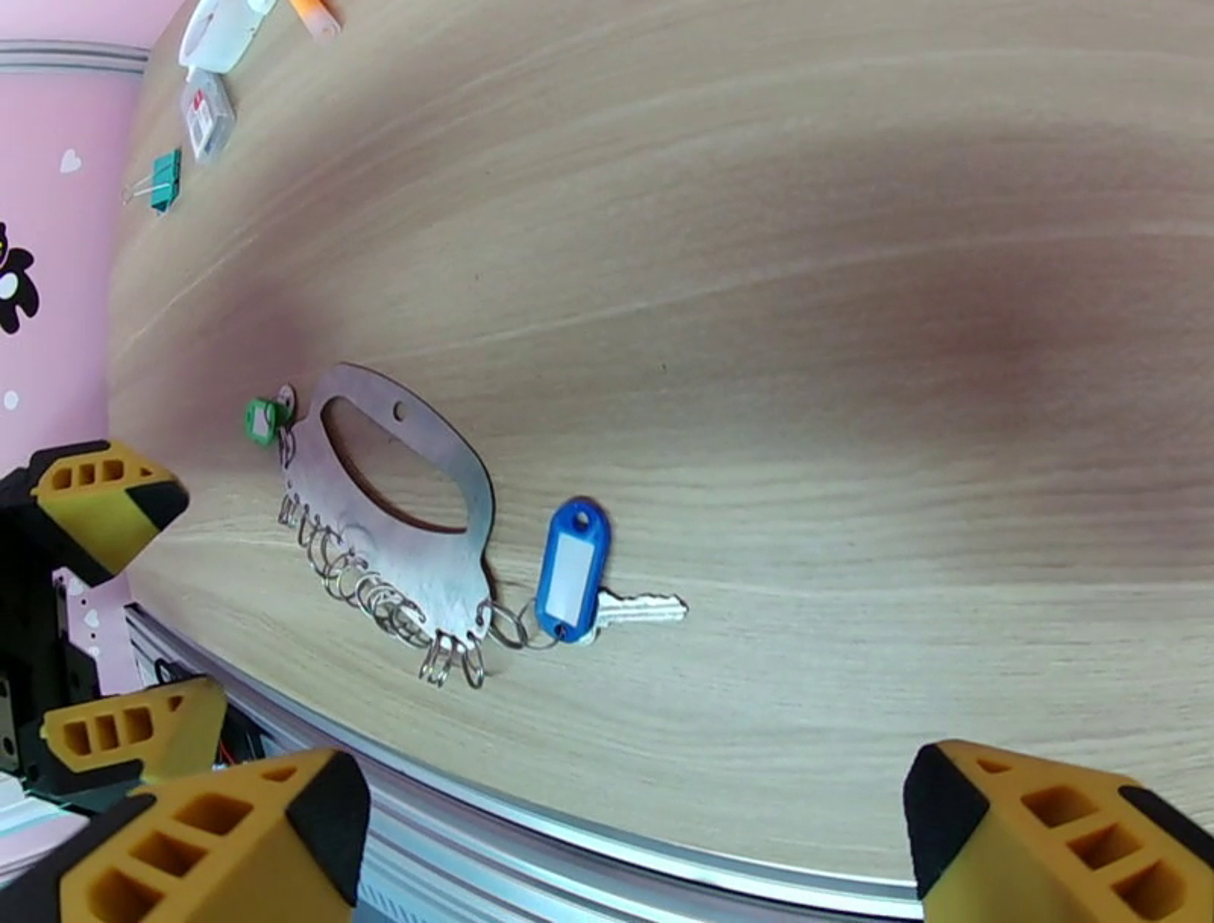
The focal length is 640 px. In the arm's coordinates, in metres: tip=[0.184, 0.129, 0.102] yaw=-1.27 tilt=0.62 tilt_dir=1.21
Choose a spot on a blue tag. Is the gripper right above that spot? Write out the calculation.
Blue tag: pixel (574, 570)
Spot straight below the gripper: (804, 621)
Gap right in the picture ≈ -0.074 m
Gap up in the picture ≈ 0.007 m
Picture right, in the arm's axes = (cos(yaw), sin(yaw)) = (cos(-1.27), sin(-1.27)) = (0.296, -0.955)
Picture up, in the arm's axes = (-sin(yaw), cos(yaw)) = (0.955, 0.296)
Move = gap right × picture right + gap up × picture up = -0.074 × (0.296, -0.955) + 0.007 × (0.955, 0.296) = (-0.015, 0.073) m
Goal = tip + move = (0.184, 0.129) + (-0.015, 0.073) = (0.169, 0.202) m
Distance to move = √((-0.015)² + 0.073²) = 0.075 m
Lined up (within 0.02 m)? 0.075 ≥ 0.02, so no
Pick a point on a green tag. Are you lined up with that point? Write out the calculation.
Green tag: pixel (266, 418)
Spot straight below the gripper: (804, 621)
Gap right in the picture ≈ -0.274 m
Gap up in the picture ≈ 0.060 m
Picture right, in the arm's axes = (cos(yaw), sin(yaw)) = (cos(-1.27), sin(-1.27)) = (0.296, -0.955)
Picture up, in the arm's axes = (-sin(yaw), cos(yaw)) = (0.955, 0.296)
Move = gap right × picture right + gap up × picture up = -0.274 × (0.296, -0.955) + 0.060 × (0.955, 0.296) = (-0.024, 0.279) m
Goal = tip + move = (0.184, 0.129) + (-0.024, 0.279) = (0.160, 0.408) m
Distance to move = √((-0.024)² + 0.279²) = 0.280 m
Lined up (within 0.02 m)? 0.280 ≥ 0.02, so no
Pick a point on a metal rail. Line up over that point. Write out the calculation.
Metal rail: pixel (607, 835)
Spot straight below the gripper: (804, 621)
Gap right in the picture ≈ -0.070 m
Gap up in the picture ≈ -0.104 m
Picture right, in the arm's axes = (cos(yaw), sin(yaw)) = (cos(-1.27), sin(-1.27)) = (0.296, -0.955)
Picture up, in the arm's axes = (-sin(yaw), cos(yaw)) = (0.955, 0.296)
Move = gap right × picture right + gap up × picture up = -0.070 × (0.296, -0.955) + (-0.104) × (0.955, 0.296) = (-0.120, 0.036) m
Goal = tip + move = (0.184, 0.129) + (-0.120, 0.036) = (0.064, 0.165) m
Distance to move = √((-0.120)² + 0.036²) = 0.125 m
Lined up to begin with (within 0.02 m)? 0.125 ≥ 0.02, so no
